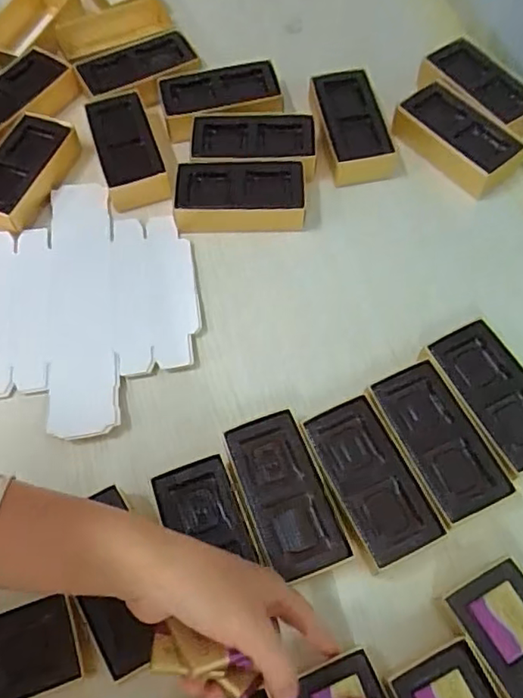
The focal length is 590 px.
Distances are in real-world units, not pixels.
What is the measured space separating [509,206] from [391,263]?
4.77 inches

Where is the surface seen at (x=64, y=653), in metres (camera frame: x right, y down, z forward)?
(-0.123, 0.190, 0.355)

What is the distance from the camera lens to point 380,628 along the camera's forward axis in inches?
15.28

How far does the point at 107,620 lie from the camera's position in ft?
1.18

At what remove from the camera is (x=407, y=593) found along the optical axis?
1.294 ft

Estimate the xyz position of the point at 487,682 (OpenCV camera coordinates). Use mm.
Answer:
(136, 200, 344)

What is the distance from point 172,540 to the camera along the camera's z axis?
298mm

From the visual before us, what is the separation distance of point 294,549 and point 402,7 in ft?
1.91

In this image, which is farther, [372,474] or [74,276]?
[74,276]

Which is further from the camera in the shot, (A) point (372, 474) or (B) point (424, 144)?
(B) point (424, 144)

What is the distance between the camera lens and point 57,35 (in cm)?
64.3

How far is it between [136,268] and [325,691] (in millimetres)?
362

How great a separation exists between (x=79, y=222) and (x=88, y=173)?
2.18 inches

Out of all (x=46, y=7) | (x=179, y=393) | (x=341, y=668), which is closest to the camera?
(x=341, y=668)

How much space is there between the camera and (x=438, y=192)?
54.2cm

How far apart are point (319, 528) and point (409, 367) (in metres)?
0.14

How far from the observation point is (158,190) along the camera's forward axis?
53.3 cm

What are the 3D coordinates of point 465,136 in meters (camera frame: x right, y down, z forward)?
(0.184, -0.190, 0.542)

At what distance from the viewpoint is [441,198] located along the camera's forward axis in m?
0.54

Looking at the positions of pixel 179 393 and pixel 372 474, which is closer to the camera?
pixel 372 474

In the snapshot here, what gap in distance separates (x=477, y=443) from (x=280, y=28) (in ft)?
1.62

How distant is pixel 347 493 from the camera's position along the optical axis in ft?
1.30

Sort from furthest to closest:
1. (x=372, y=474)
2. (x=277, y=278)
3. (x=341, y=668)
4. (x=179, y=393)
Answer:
1. (x=277, y=278)
2. (x=179, y=393)
3. (x=372, y=474)
4. (x=341, y=668)
